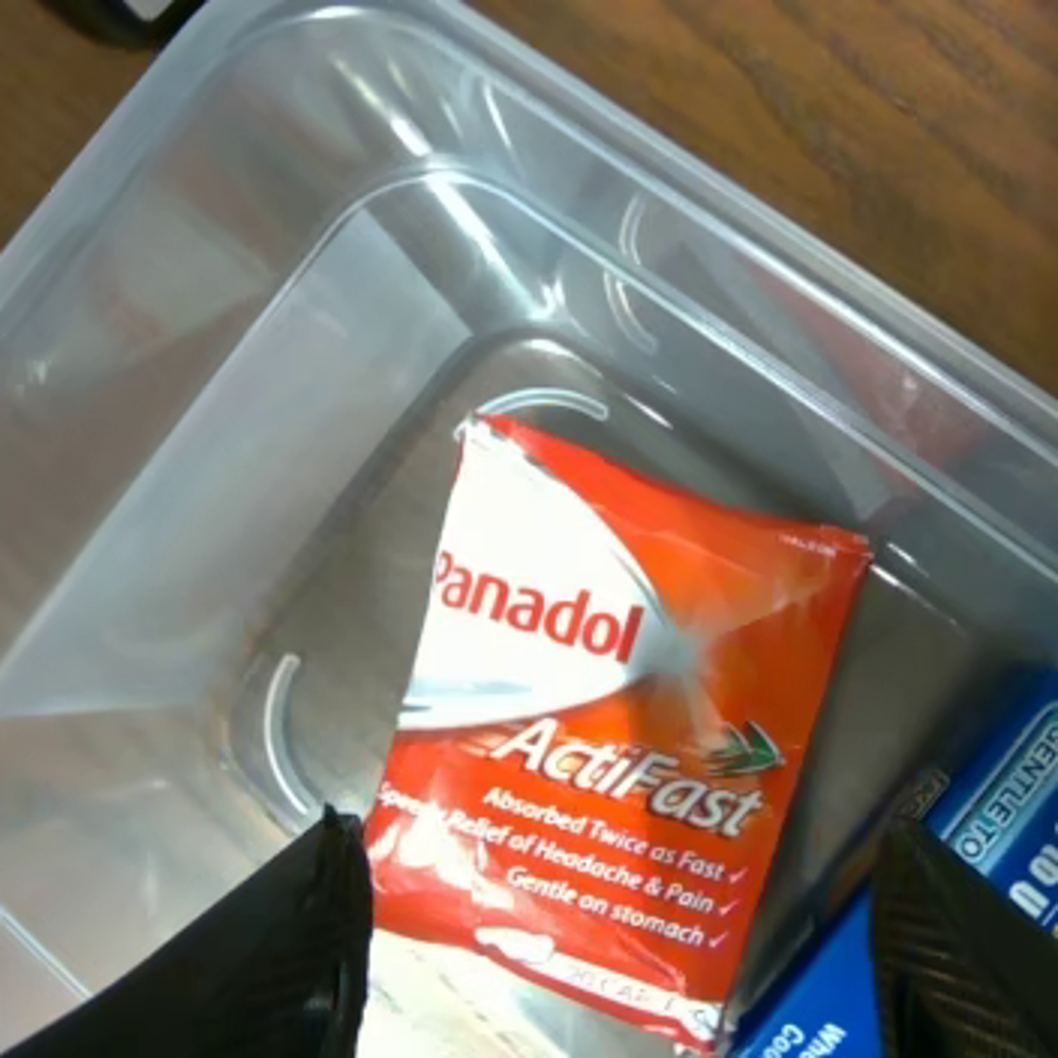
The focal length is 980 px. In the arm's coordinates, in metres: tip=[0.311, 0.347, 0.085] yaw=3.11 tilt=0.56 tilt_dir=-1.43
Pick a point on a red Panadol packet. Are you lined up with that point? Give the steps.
Red Panadol packet: pixel (638, 611)
Going straight down, the gripper lands at: (658, 806)
Offset right in the image ≈ -0.003 m
Offset up in the image ≈ 0.031 m
Image right, in the arm's axes = (cos(yaw), sin(yaw)) = (cos(3.11), sin(3.11)) = (-1.000, 0.032)
Image up, in the arm's axes = (-sin(yaw), cos(yaw)) = (-0.032, -1.000)
Move = offset right · image right + offset up · image up = -0.003 · (-1.000, 0.032) + 0.031 · (-0.032, -1.000) = (0.002, -0.031) m
New position = tip + move = (0.311, 0.347) + (0.002, -0.031) = (0.313, 0.316) m
Length of the move = √(0.002² + (-0.031)²) = 0.031 m
Lined up (within 0.02 m)? 0.031 ≥ 0.02, so no
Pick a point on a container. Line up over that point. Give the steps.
Container: pixel (43, 686)
Going straight down, the gripper lands at: (658, 806)
Offset right in the image ≈ -0.100 m
Offset up in the image ≈ 0.017 m
Image right, in the arm's axes = (cos(yaw), sin(yaw)) = (cos(3.11), sin(3.11)) = (-1.000, 0.032)
Image up, in the arm's axes = (-sin(yaw), cos(yaw)) = (-0.032, -1.000)
Move = offset right · image right + offset up · image up = -0.100 · (-1.000, 0.032) + 0.017 · (-0.032, -1.000) = (0.099, -0.020) m
New position = tip + move = (0.311, 0.347) + (0.099, -0.020) = (0.410, 0.327) m
Length of the move = √(0.099² + (-0.020)²) = 0.101 m
Lined up already (within 0.02 m)? 0.101 ≥ 0.02, so no
